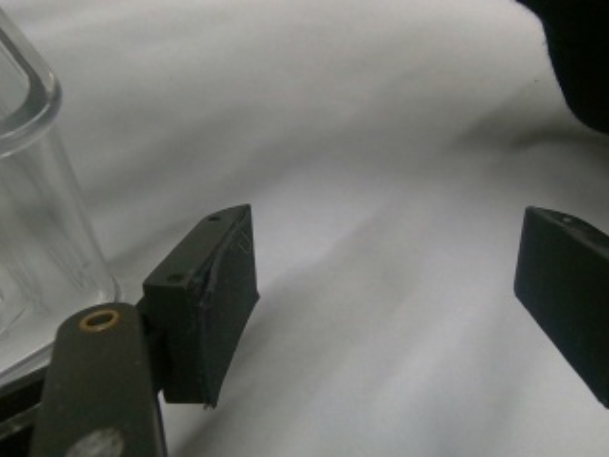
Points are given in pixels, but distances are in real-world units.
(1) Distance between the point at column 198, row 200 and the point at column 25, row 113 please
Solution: 65 mm
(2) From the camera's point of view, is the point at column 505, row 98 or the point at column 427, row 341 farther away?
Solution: the point at column 505, row 98
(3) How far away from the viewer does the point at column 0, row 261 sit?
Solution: 120 mm
